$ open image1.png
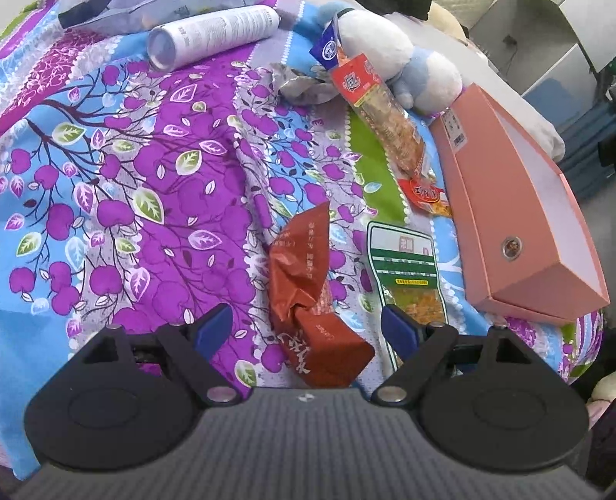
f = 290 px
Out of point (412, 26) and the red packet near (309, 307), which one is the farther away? Point (412, 26) is farther.
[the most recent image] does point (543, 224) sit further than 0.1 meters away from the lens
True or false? True
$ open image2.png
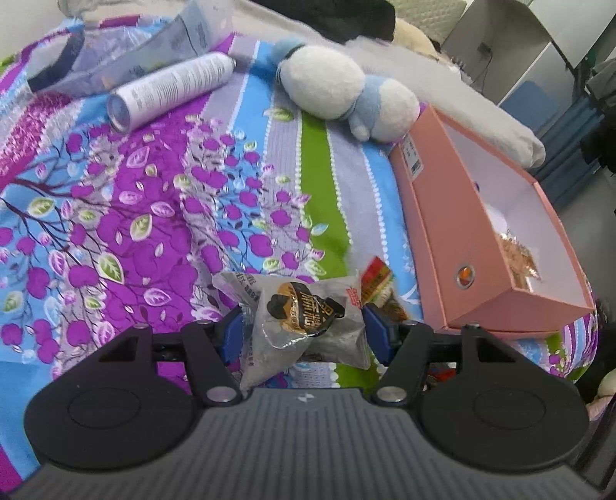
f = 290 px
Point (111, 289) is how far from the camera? I'd estimate 0.190 meters.
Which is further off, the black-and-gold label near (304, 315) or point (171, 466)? The black-and-gold label near (304, 315) lies farther out.
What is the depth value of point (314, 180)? About 0.350 meters from the camera.
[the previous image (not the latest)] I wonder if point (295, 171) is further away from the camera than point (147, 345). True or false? True
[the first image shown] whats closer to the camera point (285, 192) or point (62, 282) Point (62, 282), by the look of it.
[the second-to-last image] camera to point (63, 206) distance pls Roughly 0.139 meters.
